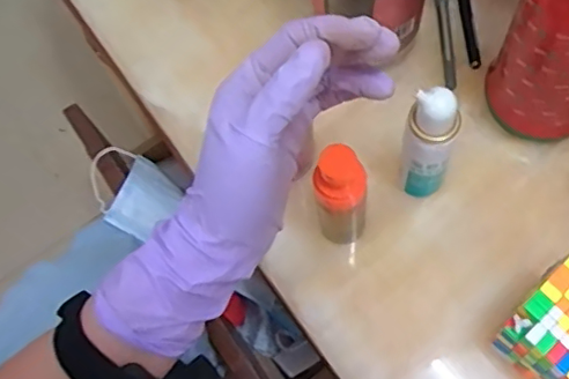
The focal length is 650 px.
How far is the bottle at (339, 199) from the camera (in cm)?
41.7
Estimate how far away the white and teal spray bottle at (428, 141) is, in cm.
42.7
